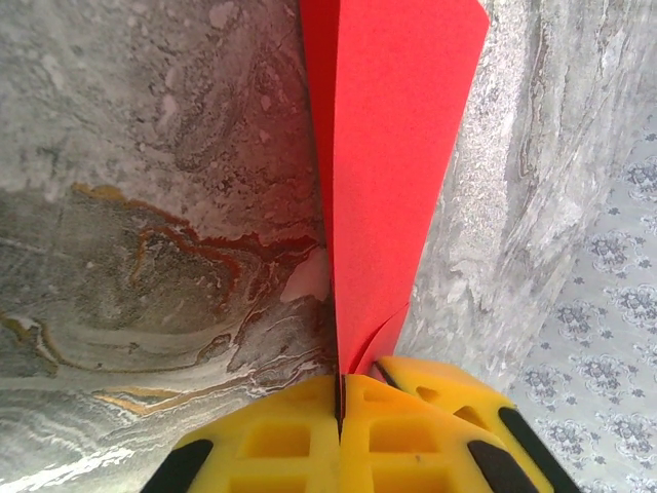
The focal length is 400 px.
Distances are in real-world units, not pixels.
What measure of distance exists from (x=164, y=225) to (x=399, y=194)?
0.255ft

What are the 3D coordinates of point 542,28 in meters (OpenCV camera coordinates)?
(0.090, -0.094, 0.172)

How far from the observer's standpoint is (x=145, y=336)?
8.4 centimetres

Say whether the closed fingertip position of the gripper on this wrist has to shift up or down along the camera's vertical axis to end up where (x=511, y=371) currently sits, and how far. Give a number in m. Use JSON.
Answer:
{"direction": "down", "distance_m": 0.134}

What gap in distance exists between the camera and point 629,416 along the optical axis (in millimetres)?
566

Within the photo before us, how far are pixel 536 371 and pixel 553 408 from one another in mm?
58

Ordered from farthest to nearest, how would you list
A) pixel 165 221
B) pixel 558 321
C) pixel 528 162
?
pixel 558 321 > pixel 528 162 > pixel 165 221

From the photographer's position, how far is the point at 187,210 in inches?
3.15

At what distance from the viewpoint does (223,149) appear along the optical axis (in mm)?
80

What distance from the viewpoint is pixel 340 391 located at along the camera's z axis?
0.080 metres

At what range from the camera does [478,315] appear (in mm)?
288

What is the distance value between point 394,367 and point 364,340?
0.017m

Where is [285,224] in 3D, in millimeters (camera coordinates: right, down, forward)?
(-12, -6, 103)

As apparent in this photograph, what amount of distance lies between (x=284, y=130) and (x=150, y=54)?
0.107 feet

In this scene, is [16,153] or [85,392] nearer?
[16,153]

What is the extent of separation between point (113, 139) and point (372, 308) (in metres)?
0.099

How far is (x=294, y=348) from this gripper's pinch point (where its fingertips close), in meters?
0.038

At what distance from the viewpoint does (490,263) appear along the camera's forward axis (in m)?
0.256

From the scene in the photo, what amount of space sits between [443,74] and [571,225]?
14.99 inches

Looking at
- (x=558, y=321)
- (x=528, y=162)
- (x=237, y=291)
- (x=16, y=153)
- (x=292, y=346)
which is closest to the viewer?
(x=16, y=153)

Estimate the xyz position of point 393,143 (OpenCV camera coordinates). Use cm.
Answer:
(1.8, -3.1, 11.9)

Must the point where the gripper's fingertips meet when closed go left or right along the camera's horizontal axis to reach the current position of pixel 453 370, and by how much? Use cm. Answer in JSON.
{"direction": "right", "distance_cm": 4.0}

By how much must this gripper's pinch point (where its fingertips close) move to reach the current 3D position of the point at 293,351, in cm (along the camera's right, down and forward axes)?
(-1.4, -0.2, 3.6)

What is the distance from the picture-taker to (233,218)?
0.089 meters

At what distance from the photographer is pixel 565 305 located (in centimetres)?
62.3

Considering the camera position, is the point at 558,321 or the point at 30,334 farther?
the point at 558,321

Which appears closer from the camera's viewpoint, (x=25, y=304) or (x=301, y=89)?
(x=25, y=304)
